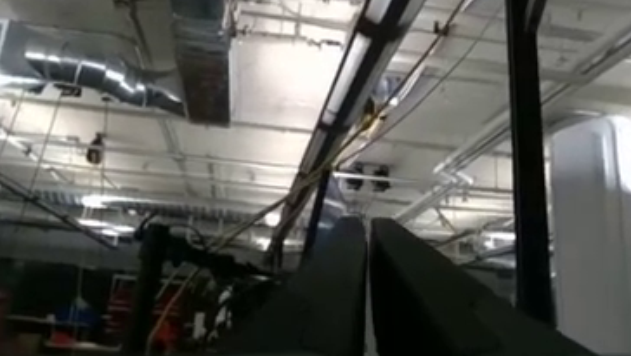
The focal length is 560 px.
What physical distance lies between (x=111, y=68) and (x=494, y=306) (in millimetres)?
3334

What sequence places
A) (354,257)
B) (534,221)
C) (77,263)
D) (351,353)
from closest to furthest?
(351,353)
(354,257)
(534,221)
(77,263)

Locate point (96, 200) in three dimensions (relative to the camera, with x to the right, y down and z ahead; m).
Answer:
(-1.945, 0.196, 4.995)

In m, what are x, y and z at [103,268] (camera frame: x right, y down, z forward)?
(-1.775, 0.749, 4.739)

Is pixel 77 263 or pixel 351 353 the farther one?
pixel 77 263

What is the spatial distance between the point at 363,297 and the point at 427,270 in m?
0.01

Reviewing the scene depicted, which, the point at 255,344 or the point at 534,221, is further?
the point at 534,221

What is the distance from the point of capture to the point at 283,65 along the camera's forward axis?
3198 mm

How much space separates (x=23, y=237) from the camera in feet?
15.57

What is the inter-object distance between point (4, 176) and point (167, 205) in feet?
4.59

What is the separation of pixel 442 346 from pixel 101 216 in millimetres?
5277

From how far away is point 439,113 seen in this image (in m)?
3.56

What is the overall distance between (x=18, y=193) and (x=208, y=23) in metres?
3.13

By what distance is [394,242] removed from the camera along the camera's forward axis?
9.3 centimetres

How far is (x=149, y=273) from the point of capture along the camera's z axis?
111.8cm

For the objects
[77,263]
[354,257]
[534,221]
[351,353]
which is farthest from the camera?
[77,263]

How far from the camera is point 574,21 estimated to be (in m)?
2.71

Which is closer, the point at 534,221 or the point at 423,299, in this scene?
the point at 423,299

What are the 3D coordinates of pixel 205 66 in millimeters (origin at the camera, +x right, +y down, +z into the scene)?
(-576, -582, 2910)

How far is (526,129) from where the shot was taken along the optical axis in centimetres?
77.6

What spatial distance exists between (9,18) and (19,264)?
2321 millimetres

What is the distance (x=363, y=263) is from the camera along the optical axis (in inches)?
3.39

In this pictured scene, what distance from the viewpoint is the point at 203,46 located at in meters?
2.73
